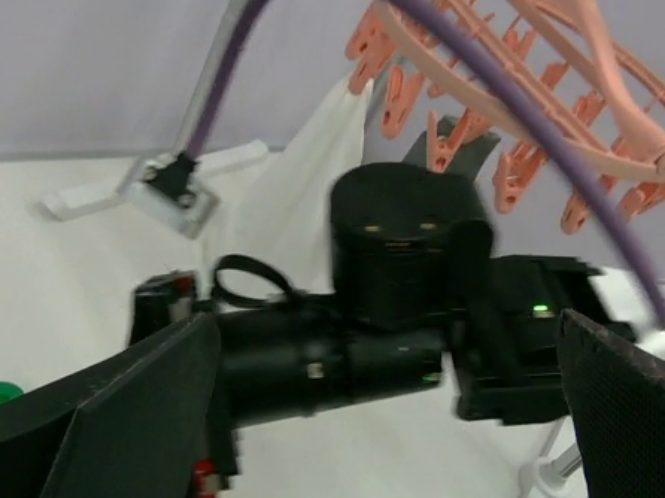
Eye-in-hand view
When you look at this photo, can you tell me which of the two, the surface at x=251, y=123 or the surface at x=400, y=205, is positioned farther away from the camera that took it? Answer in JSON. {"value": "surface at x=251, y=123"}
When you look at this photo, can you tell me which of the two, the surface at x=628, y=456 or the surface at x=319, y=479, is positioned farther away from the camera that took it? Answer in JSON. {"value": "surface at x=319, y=479"}
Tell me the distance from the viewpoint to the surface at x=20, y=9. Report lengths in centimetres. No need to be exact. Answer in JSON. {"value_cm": 64}
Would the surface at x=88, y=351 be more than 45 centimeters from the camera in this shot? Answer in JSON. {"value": true}
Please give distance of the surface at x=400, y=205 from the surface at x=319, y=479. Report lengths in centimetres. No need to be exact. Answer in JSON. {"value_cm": 44}
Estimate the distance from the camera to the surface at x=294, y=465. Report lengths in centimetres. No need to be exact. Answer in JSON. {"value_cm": 60}
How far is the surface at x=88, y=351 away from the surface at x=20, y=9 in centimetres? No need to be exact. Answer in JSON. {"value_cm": 37}
